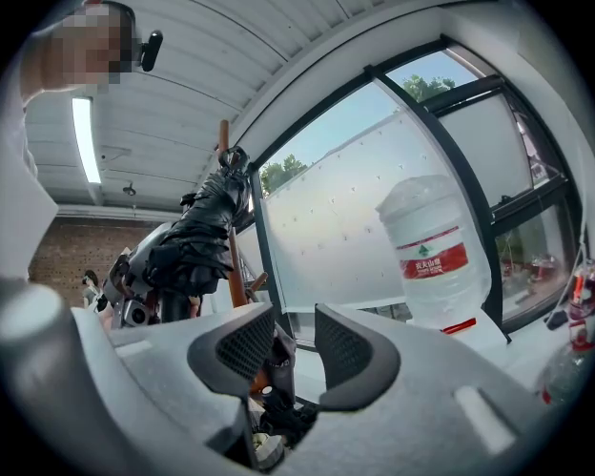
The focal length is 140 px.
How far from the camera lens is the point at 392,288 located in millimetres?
816

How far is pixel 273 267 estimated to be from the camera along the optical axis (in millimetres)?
1468

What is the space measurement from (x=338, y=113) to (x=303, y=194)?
0.835 metres

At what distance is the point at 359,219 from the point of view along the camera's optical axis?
95.6 cm

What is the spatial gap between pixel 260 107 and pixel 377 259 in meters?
1.677

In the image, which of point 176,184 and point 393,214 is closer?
point 393,214

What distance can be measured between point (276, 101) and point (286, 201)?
0.997 meters

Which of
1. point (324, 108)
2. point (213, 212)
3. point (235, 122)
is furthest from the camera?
point (235, 122)

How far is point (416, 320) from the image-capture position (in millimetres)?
325

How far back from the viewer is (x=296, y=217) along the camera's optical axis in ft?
4.345

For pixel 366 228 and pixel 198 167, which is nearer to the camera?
pixel 366 228

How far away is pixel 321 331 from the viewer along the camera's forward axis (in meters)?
0.096

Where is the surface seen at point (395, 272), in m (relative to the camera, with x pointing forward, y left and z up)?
(0.808, -0.619, -0.220)

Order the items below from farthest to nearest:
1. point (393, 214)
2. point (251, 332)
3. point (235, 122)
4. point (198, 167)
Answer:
point (198, 167) → point (235, 122) → point (393, 214) → point (251, 332)

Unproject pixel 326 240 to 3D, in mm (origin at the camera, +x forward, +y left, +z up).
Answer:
(1125, -229, -23)

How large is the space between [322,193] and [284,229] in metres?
0.520

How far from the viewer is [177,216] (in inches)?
96.76

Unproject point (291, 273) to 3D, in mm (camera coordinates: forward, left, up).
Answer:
(1368, 60, -342)

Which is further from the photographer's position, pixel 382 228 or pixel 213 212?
pixel 382 228

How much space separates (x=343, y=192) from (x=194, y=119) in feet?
5.769

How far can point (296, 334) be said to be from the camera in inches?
55.32

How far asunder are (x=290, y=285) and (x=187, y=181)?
2401 millimetres

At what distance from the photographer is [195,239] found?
11.6 centimetres
